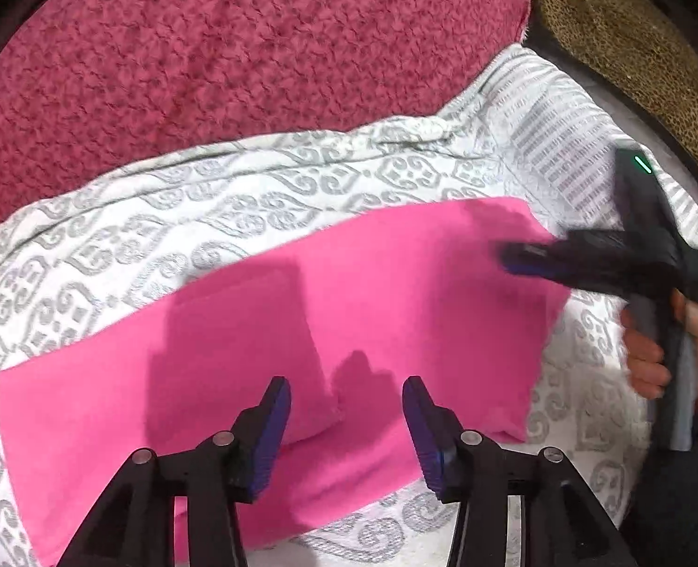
Find the distance between the point at (246,83) and the camera. [millimeters]
256 mm

What's the depth to the point at (341,169)? [millimeters]
324 mm

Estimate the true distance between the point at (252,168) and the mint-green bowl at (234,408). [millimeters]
I can't spot any mint-green bowl.

